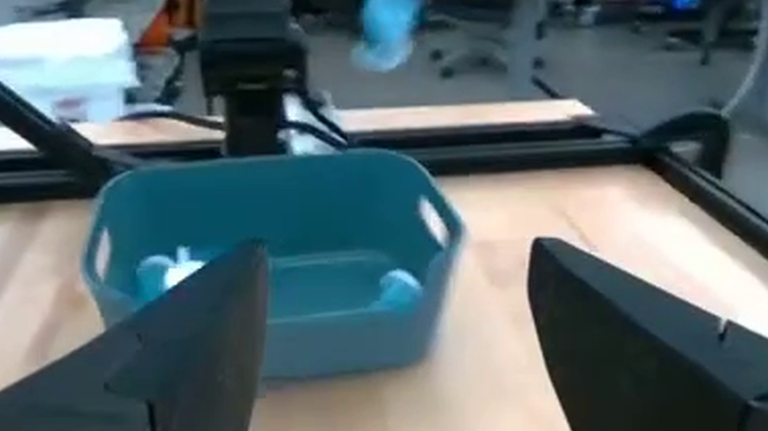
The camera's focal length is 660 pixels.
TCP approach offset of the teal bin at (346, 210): 324 mm
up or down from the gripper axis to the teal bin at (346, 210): down
